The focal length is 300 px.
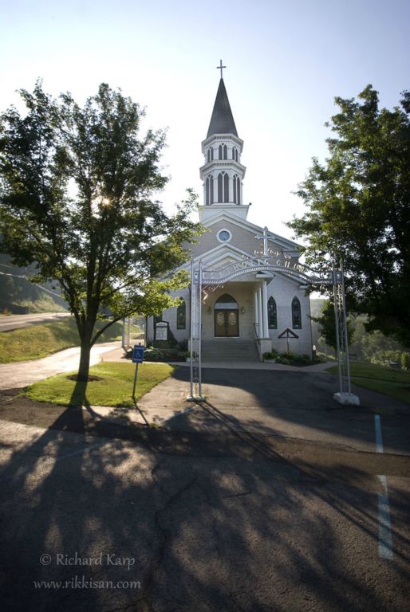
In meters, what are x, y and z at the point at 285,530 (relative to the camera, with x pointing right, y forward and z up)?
(0.91, 3.37, -2.53)

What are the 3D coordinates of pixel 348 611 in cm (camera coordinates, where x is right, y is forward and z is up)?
(113, 237, -242)

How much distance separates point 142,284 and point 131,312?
1224mm

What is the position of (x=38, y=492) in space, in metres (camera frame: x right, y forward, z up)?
(-2.20, 3.96, -2.48)

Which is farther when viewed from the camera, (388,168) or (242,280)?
(242,280)

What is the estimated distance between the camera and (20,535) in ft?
10.3

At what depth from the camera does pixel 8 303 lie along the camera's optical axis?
49.0 metres

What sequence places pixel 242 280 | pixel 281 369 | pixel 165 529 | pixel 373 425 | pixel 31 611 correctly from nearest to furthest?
1. pixel 31 611
2. pixel 165 529
3. pixel 373 425
4. pixel 281 369
5. pixel 242 280

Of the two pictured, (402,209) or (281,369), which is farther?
(281,369)

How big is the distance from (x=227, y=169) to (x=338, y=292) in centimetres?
2444

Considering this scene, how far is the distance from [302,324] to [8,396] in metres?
20.9

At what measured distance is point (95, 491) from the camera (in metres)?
4.08

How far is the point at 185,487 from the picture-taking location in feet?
14.0

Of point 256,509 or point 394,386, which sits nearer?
point 256,509

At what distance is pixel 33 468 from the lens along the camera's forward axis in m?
4.60

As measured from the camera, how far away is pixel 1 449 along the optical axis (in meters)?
5.27

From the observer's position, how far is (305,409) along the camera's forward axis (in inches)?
357

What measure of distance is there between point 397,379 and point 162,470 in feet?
52.2

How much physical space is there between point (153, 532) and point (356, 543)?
2.18 metres

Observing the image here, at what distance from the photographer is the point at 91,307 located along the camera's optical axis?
37.4 ft

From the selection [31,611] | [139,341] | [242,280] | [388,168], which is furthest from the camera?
[139,341]

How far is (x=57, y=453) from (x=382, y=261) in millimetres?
12189

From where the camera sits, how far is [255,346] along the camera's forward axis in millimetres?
22547
